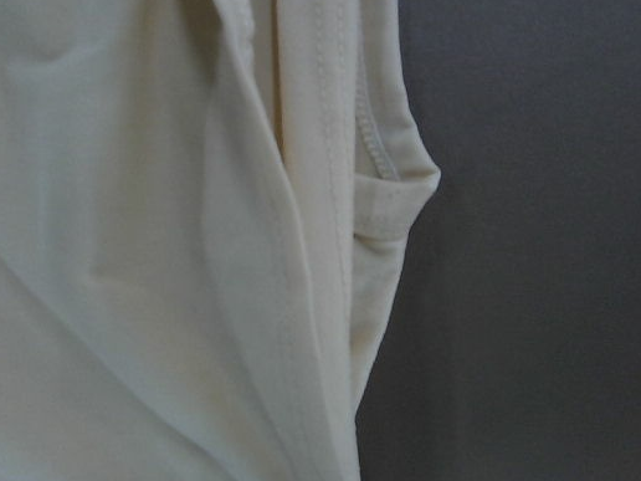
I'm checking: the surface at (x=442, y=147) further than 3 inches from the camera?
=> yes
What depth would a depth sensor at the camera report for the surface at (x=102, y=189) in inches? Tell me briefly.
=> About 6.9 inches from the camera.
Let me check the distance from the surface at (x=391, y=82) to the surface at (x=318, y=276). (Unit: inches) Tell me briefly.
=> 2.5 inches or so.
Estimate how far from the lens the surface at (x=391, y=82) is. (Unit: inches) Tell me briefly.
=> It's roughly 6.9 inches from the lens.
